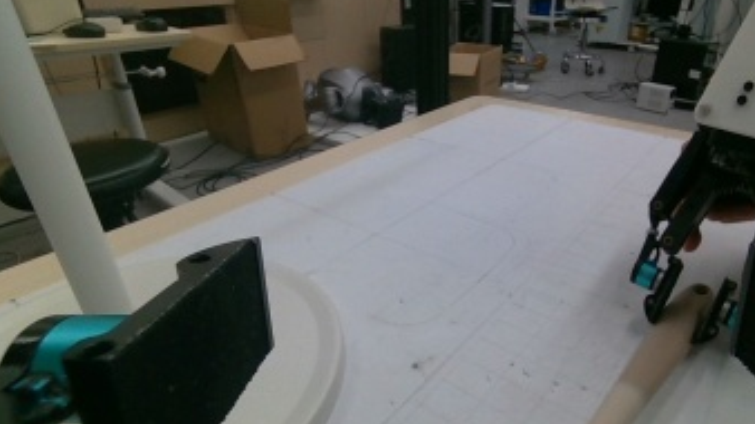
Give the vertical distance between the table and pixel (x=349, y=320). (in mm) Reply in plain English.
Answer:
Relative to the table, the height of pixel (x=349, y=320) is 0 mm.
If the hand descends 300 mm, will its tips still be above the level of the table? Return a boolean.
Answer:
false
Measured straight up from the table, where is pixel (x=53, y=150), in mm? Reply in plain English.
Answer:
Relative to the table, the height of pixel (x=53, y=150) is 122 mm.
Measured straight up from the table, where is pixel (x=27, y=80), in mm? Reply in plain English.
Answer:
Relative to the table, the height of pixel (x=27, y=80) is 149 mm.
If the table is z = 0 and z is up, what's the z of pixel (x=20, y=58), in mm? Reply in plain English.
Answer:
Measured up from the table, pixel (x=20, y=58) is at 157 mm.
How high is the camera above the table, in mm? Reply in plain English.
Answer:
The lens's height over the table is 187 mm.
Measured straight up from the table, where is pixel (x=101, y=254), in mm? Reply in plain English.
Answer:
Relative to the table, the height of pixel (x=101, y=254) is 72 mm.
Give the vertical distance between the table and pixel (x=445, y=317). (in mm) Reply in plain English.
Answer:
Pixel (x=445, y=317) is 0 mm above the table.
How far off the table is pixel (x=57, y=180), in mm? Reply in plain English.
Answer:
Relative to the table, the height of pixel (x=57, y=180) is 110 mm.
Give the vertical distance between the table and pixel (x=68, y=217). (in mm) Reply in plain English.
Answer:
Pixel (x=68, y=217) is 93 mm above the table.
